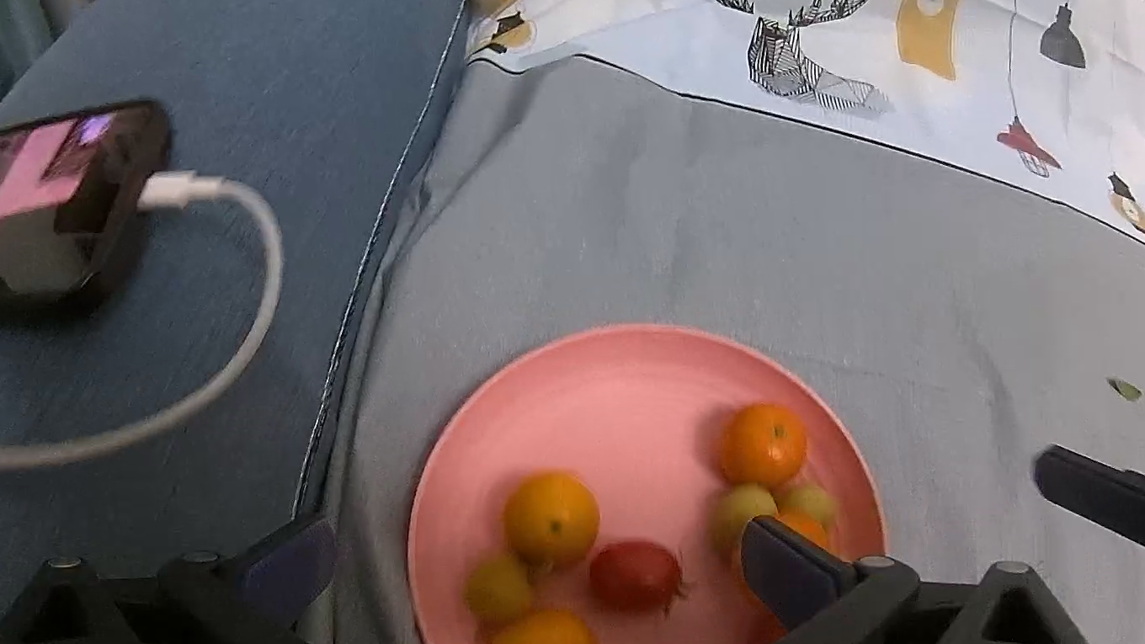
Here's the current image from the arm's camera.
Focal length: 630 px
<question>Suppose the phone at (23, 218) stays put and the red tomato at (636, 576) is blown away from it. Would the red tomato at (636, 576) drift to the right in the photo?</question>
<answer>Yes.</answer>
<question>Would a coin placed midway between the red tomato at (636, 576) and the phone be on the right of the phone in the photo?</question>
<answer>Yes.</answer>
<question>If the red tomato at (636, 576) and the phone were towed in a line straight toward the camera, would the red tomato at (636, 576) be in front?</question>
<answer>No.</answer>
